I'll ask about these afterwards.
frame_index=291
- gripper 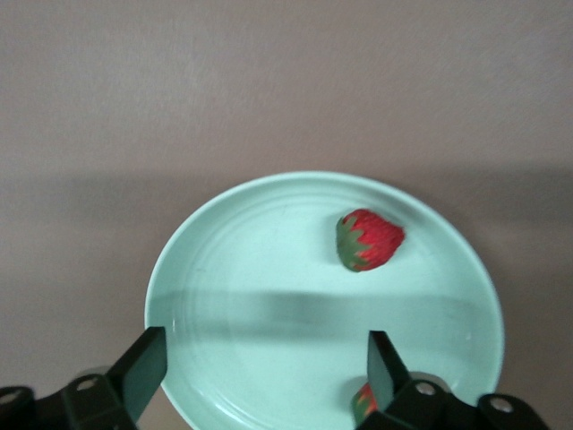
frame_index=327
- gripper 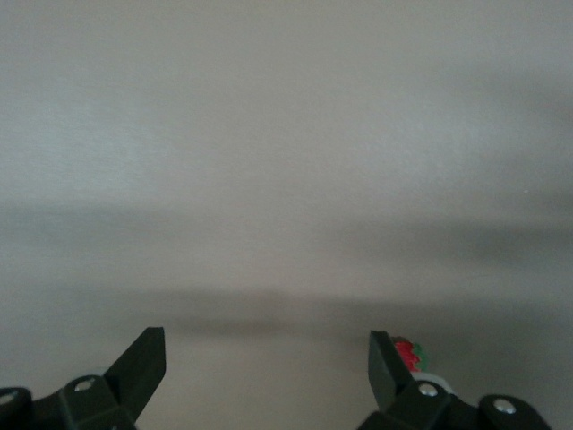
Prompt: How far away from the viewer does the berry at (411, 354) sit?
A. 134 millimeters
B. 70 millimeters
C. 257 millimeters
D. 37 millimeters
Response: C.

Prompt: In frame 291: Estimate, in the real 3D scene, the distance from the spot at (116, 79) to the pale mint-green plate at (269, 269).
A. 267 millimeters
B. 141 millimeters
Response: B.

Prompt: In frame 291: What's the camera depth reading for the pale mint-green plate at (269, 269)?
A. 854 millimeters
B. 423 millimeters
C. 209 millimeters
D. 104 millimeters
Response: C.

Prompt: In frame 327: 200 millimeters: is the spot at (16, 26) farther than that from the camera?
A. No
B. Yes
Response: B.

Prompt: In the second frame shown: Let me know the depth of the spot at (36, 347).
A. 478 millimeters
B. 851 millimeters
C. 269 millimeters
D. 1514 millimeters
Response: C.

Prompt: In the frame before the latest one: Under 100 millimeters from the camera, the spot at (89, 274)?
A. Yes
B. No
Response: B.

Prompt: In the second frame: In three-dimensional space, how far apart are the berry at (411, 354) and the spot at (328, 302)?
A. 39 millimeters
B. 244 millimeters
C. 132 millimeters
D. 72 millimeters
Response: D.

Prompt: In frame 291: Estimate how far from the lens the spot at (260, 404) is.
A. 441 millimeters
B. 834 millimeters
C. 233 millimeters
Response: C.

